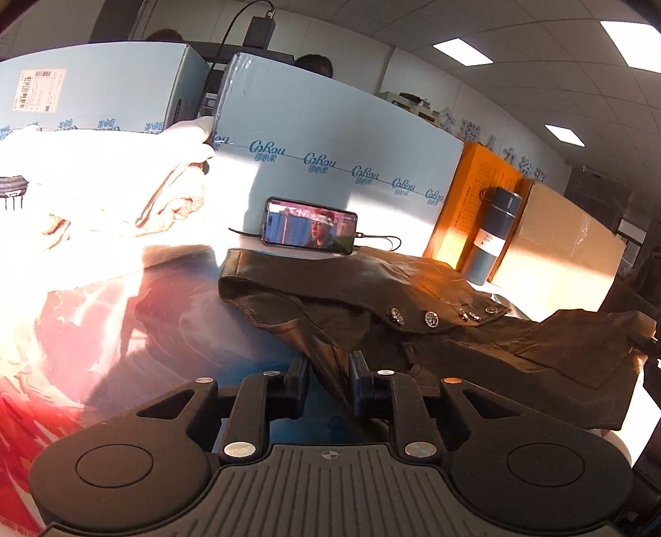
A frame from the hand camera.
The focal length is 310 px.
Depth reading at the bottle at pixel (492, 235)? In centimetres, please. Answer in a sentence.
The bottle at pixel (492, 235) appears at a camera distance of 59.6cm.
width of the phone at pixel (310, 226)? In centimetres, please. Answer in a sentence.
The true width of the phone at pixel (310, 226) is 7.4cm.
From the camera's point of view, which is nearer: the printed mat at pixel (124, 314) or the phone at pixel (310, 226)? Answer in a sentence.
When the printed mat at pixel (124, 314) and the phone at pixel (310, 226) are compared by distance to the camera, the closer is the printed mat.
